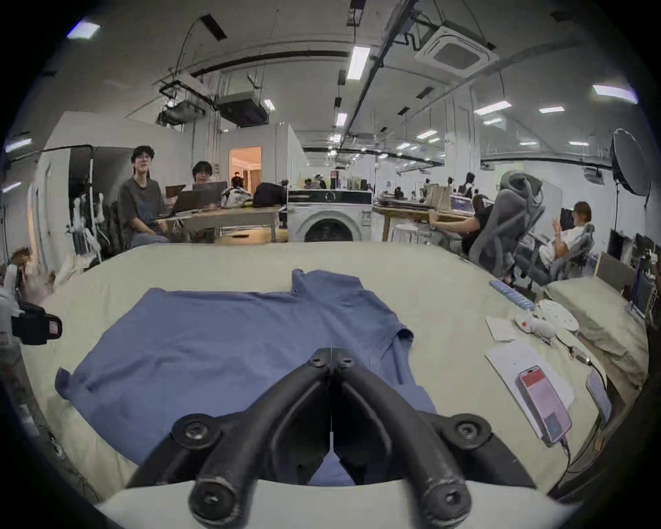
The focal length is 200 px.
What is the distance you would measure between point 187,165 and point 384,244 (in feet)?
20.858

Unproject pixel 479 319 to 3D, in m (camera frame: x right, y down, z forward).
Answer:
(0.366, 0.135, 0.379)

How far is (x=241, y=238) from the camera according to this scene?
1694 mm

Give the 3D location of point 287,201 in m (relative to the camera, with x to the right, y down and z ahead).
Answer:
(-0.285, -0.425, 1.250)

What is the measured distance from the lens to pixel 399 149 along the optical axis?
740.2cm

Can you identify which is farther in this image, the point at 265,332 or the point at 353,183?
the point at 353,183

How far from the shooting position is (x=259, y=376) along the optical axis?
0.246 m

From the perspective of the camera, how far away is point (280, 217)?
1286 mm

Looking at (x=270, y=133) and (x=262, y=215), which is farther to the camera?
(x=270, y=133)

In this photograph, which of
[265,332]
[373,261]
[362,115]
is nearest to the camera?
[265,332]

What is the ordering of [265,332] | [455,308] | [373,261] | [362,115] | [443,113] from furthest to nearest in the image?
1. [362,115]
2. [443,113]
3. [373,261]
4. [455,308]
5. [265,332]

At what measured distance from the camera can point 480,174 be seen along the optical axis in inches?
187.35

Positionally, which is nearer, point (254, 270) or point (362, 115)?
point (254, 270)

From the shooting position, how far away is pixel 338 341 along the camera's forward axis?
328 millimetres

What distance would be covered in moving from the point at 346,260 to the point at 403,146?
8.913 meters

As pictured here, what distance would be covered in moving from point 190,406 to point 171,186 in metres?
5.576

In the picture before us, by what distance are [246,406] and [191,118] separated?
689.3 cm

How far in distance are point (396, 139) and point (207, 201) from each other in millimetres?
8702

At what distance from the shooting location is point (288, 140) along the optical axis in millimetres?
5340

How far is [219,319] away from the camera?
35.9 cm

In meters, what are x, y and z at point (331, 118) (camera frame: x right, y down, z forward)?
(0.036, -6.176, 6.784)

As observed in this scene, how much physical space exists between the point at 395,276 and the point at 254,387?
0.528 metres

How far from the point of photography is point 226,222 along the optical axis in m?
1.184
